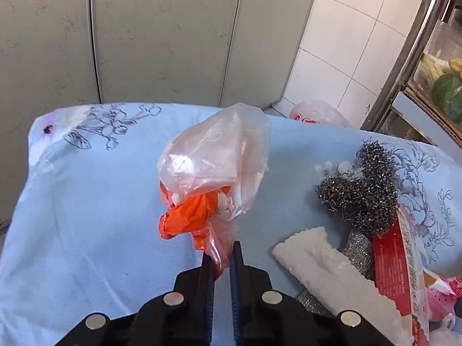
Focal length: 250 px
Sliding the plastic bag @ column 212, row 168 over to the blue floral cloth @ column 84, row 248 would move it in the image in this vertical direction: down.
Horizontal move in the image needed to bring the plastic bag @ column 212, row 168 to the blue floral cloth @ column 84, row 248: left.
